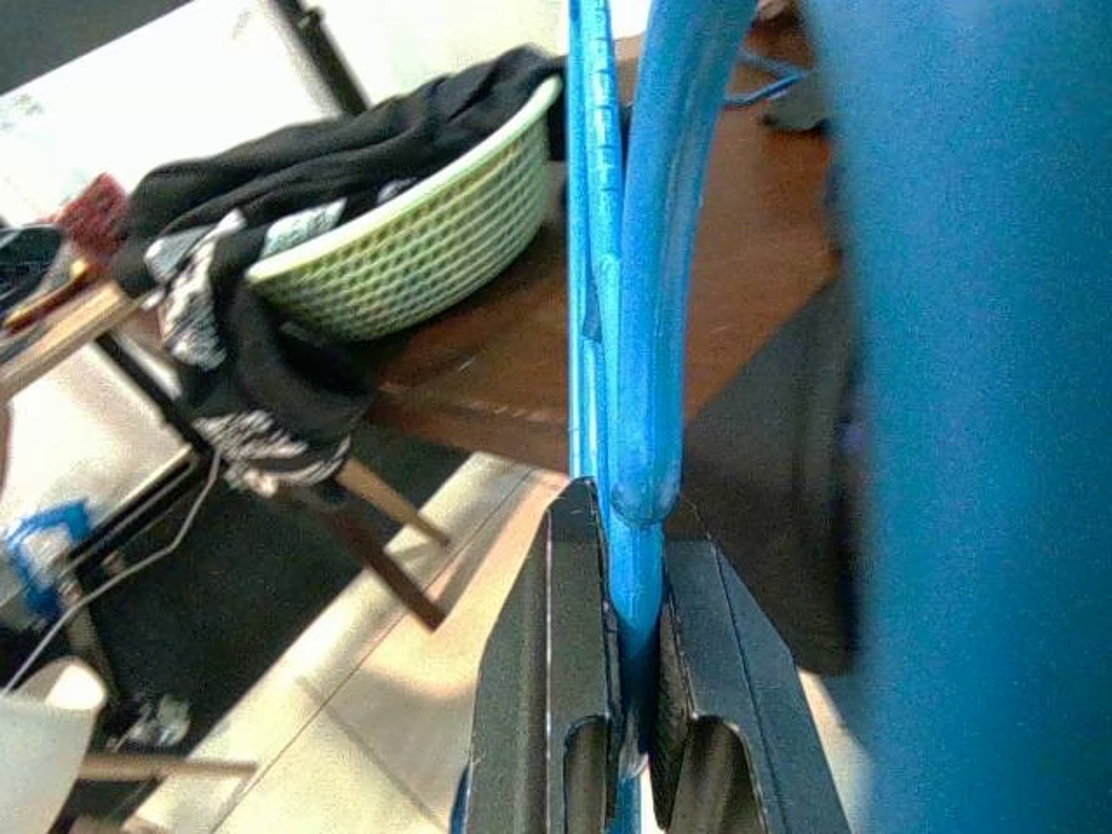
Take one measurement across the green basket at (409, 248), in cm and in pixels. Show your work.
Actual span ≈ 17.3 cm
Edges: (297, 319), (546, 163)
Span in the image = √((546 − 297)² + (319 − 163)²) = 294 px
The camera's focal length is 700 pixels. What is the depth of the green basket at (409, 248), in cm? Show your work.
Distance from the camera = focal length × actual span / span in the image = 700 × 17.3 / 294 = 41.2 cm
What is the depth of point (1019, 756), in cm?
5.4
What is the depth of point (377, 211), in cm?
36.4
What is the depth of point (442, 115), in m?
0.45
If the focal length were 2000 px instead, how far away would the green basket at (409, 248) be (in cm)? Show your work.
Distance from the camera = focal length × actual span / span in the image = 2000 × 17.3 / 294 = 117.7 cm
